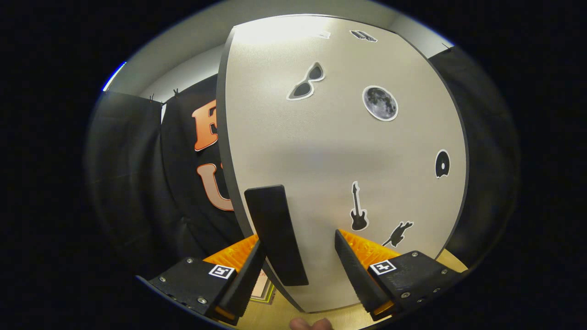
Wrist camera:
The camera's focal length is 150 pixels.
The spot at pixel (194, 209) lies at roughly 68 cm from the camera.
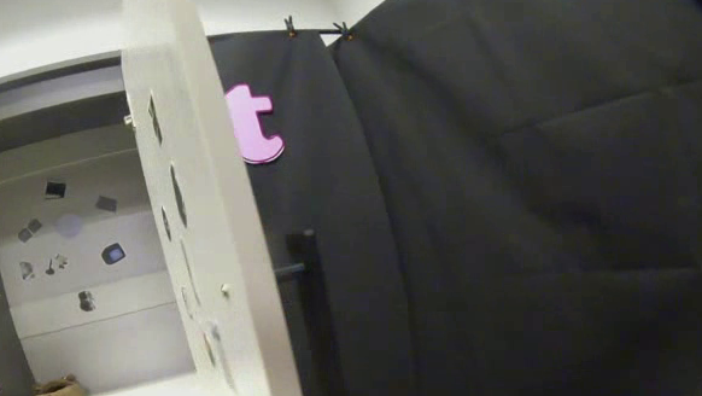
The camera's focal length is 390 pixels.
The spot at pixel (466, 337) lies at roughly 99 cm from the camera.
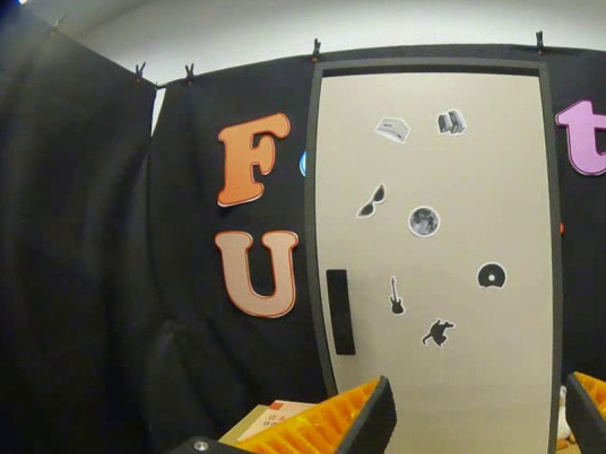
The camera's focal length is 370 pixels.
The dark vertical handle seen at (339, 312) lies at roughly 45 cm from the camera.
